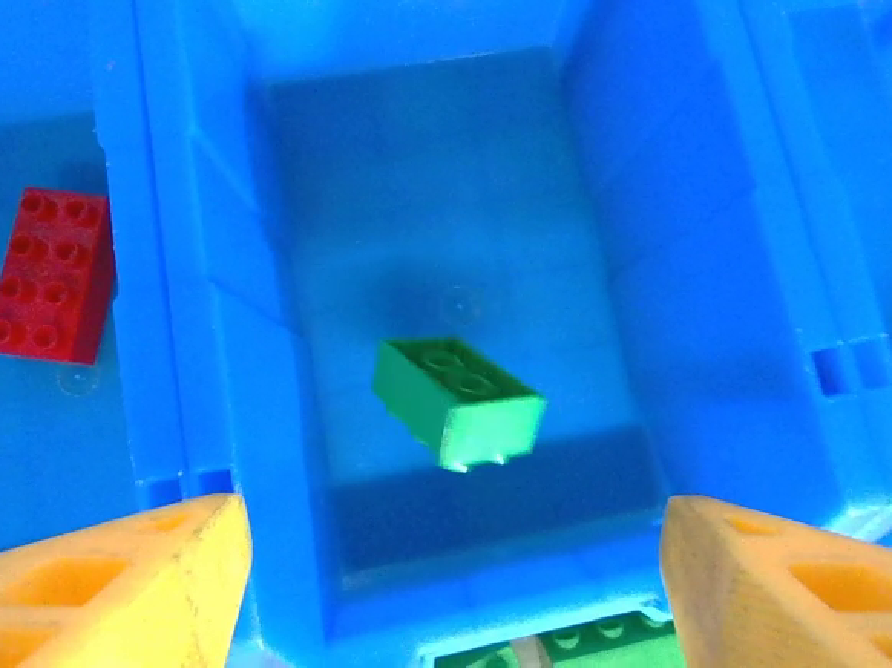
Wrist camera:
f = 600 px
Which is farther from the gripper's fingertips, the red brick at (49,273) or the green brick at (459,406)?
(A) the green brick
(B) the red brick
B

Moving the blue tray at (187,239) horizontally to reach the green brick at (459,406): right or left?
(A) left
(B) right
B

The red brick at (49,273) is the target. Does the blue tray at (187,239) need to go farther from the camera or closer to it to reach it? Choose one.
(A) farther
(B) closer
A

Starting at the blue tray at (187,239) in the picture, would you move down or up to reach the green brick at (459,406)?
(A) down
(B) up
A

